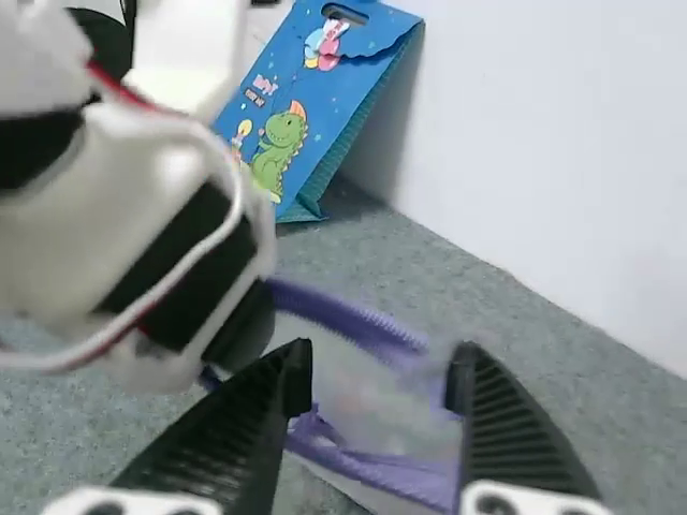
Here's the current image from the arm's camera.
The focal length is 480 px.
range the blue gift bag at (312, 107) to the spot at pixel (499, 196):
22.1 cm.
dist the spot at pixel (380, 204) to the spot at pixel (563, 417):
32.2 cm.
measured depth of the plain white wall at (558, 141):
43.3 cm.
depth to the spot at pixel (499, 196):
49.7 cm.
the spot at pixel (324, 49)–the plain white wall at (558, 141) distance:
27.0 cm.
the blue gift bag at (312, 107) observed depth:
52.8 cm.
